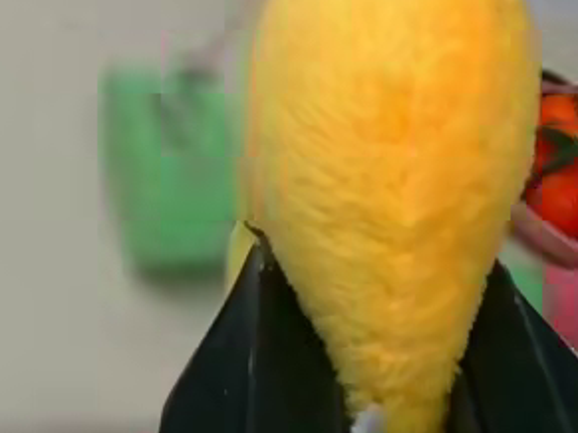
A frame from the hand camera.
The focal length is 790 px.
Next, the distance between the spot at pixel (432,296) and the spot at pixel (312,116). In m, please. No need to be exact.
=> 0.02
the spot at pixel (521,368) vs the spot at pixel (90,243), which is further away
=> spot at pixel (90,243)
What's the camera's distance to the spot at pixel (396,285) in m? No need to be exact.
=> 0.06
